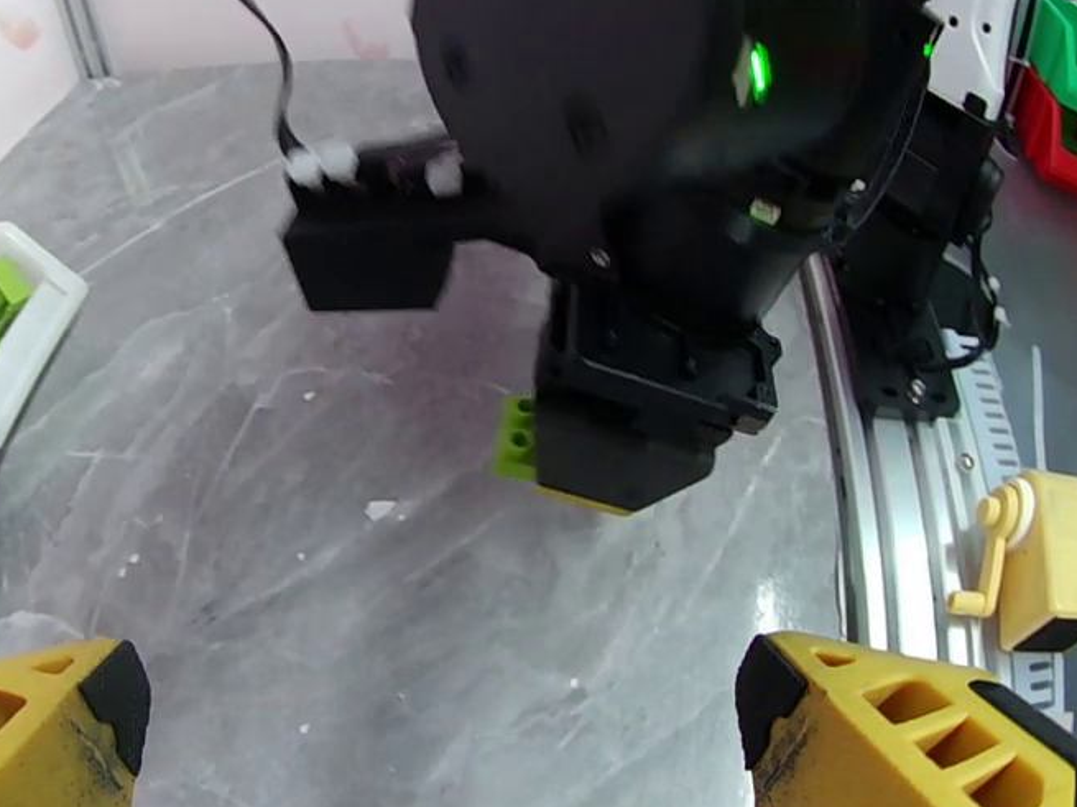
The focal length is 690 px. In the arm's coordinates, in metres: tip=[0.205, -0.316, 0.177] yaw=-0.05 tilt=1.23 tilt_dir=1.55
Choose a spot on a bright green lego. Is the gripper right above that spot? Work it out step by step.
Bright green lego: pixel (2, 295)
Where the gripper would land: (486, 790)
Gap right in the image ≈ -0.273 m
Gap up in the image ≈ 0.230 m
Image right, in the arm's axes = (cos(yaw), sin(yaw)) = (cos(-0.05), sin(-0.05)) = (0.999, -0.050)
Image up, in the arm's axes = (-sin(yaw), cos(yaw)) = (0.050, 0.999)
Move = gap right · image right + gap up · image up = -0.273 · (0.999, -0.050) + 0.230 · (0.050, 0.999) = (-0.261, 0.243) m
New position = tip + move = (0.205, -0.316) + (-0.261, 0.243) = (-0.056, -0.073) m
Length of the move = √((-0.261)² + 0.243²) = 0.357 m
Lined up (within 0.02 m)? 0.357 ≥ 0.02, so no
